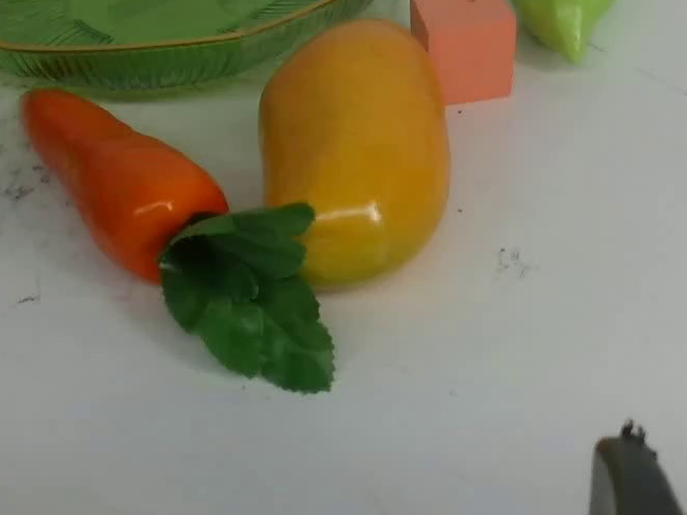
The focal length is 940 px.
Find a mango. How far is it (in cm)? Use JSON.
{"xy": [356, 145], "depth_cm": 28.9}
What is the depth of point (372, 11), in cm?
45.6
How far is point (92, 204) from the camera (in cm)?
31.1
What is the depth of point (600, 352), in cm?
28.8
